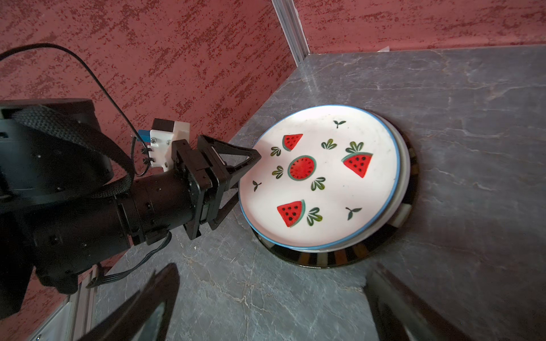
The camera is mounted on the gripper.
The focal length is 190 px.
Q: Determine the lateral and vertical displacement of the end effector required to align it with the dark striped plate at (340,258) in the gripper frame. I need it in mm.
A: 68 mm to the right, 72 mm down
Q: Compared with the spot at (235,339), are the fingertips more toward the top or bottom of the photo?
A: top
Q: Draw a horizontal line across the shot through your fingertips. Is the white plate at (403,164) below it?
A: no
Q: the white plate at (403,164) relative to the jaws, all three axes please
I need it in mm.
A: 139 mm to the right, 0 mm up, 119 mm forward
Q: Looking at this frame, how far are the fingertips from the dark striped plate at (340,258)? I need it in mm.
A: approximately 121 mm
